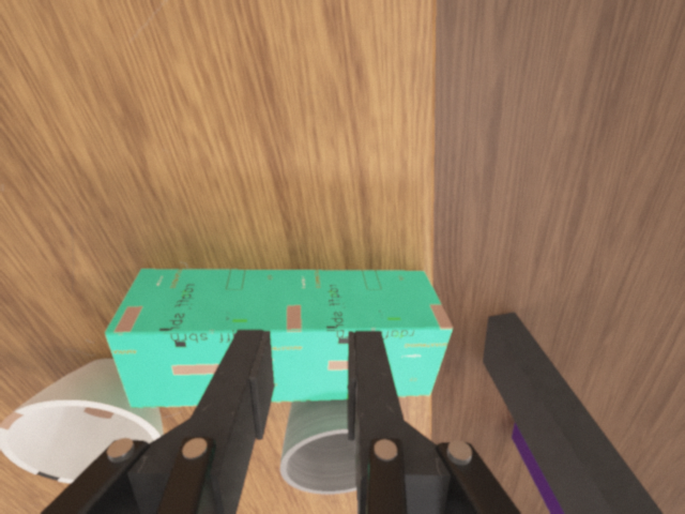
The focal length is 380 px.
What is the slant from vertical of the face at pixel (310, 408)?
Around 9 degrees

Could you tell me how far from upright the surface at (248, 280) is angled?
Around 0 degrees

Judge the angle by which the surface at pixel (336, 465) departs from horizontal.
Around 82 degrees

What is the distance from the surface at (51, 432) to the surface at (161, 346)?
Around 12.7 cm

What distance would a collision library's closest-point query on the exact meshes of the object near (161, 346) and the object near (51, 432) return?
Around 1.0 cm

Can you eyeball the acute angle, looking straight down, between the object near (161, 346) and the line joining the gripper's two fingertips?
Around 5 degrees

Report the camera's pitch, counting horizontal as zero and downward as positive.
Around 56 degrees

